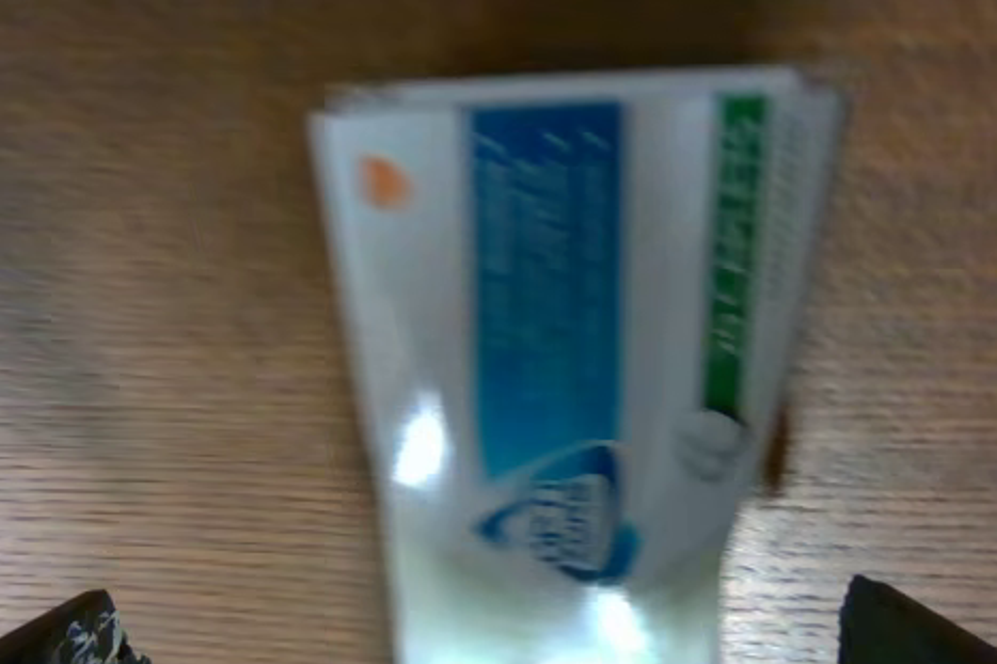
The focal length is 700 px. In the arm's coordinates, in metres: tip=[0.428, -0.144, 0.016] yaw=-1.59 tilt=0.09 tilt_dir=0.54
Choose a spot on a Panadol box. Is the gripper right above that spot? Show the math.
Panadol box: at (573, 216)
Spot straight below the gripper: (453, 632)
Offset right in the image ≈ 0.011 m
Offset up in the image ≈ 0.058 m
Image right, in the arm's axes = (cos(yaw), sin(yaw)) = (cos(-1.59), sin(-1.59)) = (-0.019, -1.000)
Image up, in the arm's axes = (-sin(yaw), cos(yaw)) = (1.000, -0.019)
Move = offset right * image right + offset up * image up = 0.011 * (-0.019, -1.000) + 0.058 * (1.000, -0.019) = (0.058, -0.012) m
Goal = tip + move = (0.428, -0.144) + (0.058, -0.012) = (0.486, -0.156) m
Distance to move = sqrt(0.058^2 + (-0.012)^2) = 0.059 m
Lined up (within 0.02 m)? 0.059 >= 0.02, so no
